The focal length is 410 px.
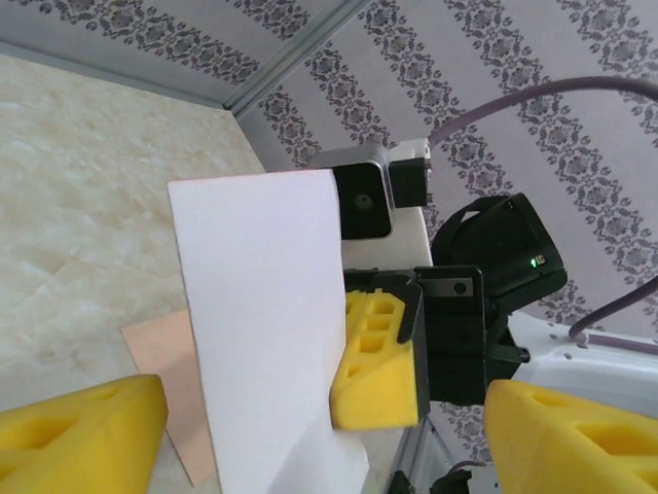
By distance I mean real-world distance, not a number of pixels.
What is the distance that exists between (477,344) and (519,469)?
12.2 cm

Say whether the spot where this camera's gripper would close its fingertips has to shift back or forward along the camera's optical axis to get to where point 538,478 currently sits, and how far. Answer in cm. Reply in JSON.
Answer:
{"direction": "back", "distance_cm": 2.0}

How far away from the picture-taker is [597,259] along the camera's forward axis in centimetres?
68.2

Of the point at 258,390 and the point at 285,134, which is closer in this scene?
the point at 258,390

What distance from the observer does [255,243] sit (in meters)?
0.098

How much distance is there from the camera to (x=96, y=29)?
1.737ft

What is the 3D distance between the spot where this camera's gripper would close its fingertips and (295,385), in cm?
2.4

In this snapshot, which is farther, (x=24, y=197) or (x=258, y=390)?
(x=24, y=197)

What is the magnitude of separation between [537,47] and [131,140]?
656mm

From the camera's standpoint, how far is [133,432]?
81 mm

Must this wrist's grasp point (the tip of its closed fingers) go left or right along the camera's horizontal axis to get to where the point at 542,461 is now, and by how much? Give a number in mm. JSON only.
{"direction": "right", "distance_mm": 39}

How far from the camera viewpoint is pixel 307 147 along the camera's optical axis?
850 millimetres

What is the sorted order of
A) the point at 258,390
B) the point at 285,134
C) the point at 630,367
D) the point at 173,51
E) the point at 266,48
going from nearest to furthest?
the point at 258,390, the point at 630,367, the point at 173,51, the point at 266,48, the point at 285,134

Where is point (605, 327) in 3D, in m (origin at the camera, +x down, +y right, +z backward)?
(0.134, 0.492, -0.695)

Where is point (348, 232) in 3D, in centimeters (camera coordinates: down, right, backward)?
(-0.9, 1.3, -21.0)

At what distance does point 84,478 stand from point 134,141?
21.74 inches

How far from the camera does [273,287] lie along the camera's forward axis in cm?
10.6

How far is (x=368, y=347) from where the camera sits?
0.526 ft

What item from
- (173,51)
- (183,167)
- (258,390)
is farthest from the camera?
(173,51)

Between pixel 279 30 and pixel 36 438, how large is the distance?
31.91 inches

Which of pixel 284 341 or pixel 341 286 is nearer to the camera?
pixel 284 341

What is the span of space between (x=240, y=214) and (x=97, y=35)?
59.8 cm

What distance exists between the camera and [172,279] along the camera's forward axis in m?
0.472

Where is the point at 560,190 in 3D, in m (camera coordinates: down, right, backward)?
(-0.102, 0.409, -0.687)

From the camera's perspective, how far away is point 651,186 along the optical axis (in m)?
0.637

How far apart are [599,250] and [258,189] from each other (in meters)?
0.757

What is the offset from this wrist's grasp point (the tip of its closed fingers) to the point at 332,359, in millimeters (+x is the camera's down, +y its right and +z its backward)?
(4, 3, -49)
